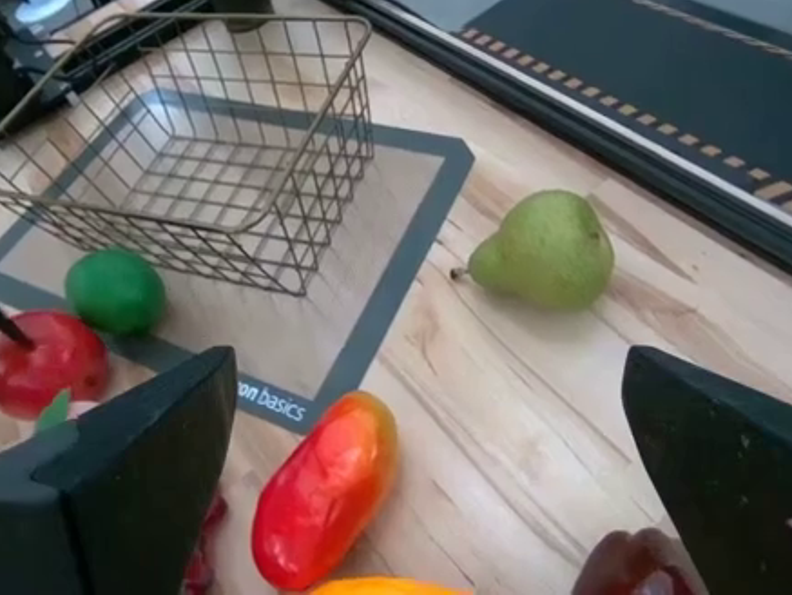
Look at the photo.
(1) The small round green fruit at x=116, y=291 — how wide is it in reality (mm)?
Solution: 74 millimetres, roughly.
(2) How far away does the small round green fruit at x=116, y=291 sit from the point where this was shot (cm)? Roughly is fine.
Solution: Looks like 43 centimetres.
